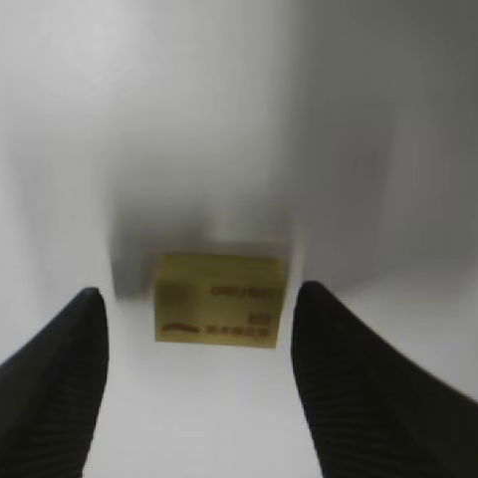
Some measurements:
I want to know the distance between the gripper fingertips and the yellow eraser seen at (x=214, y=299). About 9 millimetres
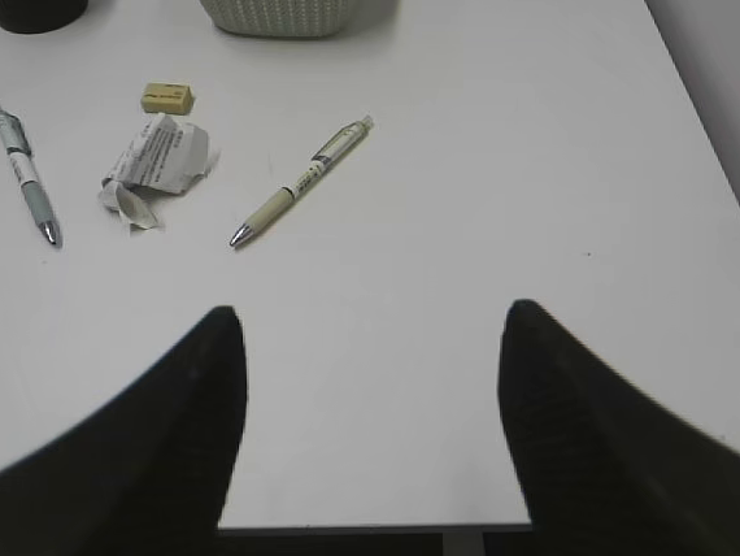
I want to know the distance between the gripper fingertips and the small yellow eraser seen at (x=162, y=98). About 406 millimetres
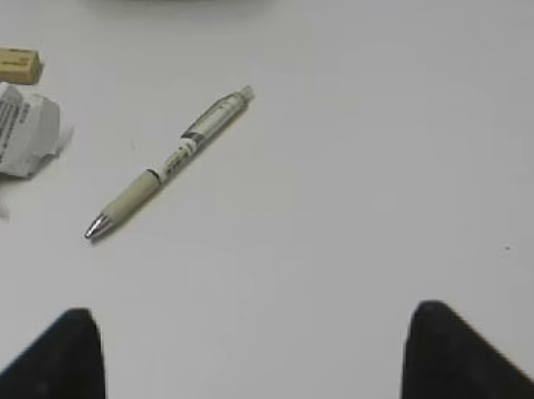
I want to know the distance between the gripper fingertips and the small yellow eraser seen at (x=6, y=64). About 405 millimetres
